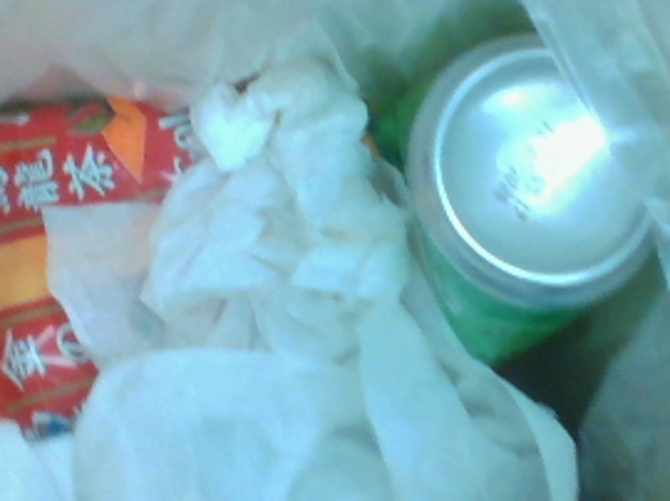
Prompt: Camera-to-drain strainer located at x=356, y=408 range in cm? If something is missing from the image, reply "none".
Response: none

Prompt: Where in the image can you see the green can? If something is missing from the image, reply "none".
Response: x=537, y=187

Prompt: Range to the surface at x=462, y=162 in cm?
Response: 35.4

